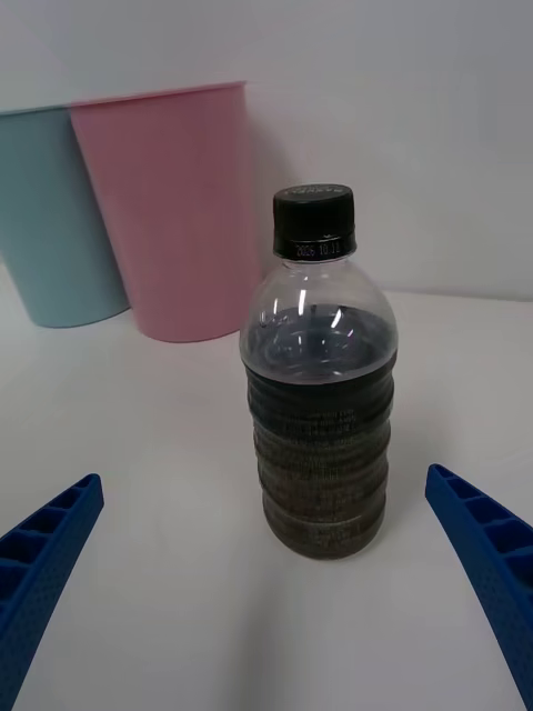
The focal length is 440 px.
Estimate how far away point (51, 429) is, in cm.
34.9
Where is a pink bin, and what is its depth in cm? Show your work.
Location: (174, 196)
Endpoints: (157, 96), (190, 340)
Size in the image = sqrt((190 - 157)^2 + (340 - 96)^2) = 246 px
True size: about 21.2 cm
Depth = focal length * true size / size in the image = 440 * 21.2 / 246 = 37.9 cm
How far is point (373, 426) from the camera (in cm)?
18.9
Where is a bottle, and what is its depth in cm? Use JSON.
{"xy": [319, 357], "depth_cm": 16.7}
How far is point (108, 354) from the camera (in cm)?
43.8
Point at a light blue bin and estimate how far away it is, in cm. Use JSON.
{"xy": [52, 233], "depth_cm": 44.5}
